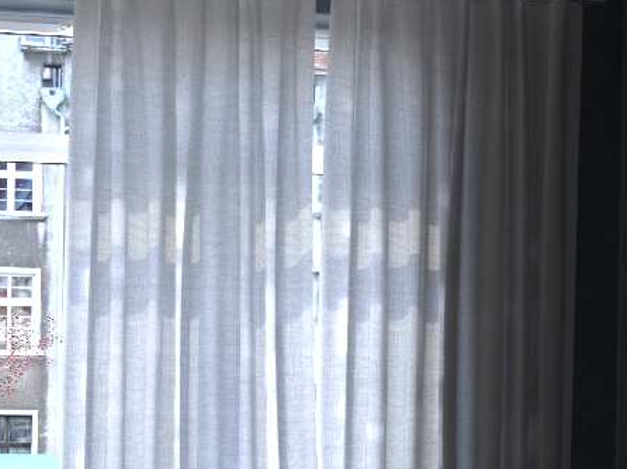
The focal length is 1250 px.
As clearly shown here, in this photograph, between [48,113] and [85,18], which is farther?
[48,113]

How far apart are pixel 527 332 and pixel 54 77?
201 cm

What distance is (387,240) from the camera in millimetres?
4445

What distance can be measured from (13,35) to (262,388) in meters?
1.65

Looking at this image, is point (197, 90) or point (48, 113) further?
point (48, 113)

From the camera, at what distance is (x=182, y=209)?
14.5ft

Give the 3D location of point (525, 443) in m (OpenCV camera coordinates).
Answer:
(0.76, 0.75, 4.42)

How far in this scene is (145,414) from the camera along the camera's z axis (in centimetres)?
434

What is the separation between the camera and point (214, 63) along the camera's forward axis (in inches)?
176

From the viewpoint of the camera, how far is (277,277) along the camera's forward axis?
4.38m

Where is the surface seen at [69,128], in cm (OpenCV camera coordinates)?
(-85, -36, 441)

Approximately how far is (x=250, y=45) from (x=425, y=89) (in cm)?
64

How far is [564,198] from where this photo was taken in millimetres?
4547

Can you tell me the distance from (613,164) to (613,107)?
8.7 inches

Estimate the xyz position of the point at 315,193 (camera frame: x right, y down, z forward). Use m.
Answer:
(0.01, -0.16, 4.86)

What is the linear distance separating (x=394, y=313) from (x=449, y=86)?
2.80 feet

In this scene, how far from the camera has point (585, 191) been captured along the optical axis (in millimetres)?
4756

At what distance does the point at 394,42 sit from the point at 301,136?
47cm

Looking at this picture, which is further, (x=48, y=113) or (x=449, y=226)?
(x=48, y=113)

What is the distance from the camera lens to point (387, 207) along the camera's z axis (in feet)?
14.6

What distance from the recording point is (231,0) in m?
4.45
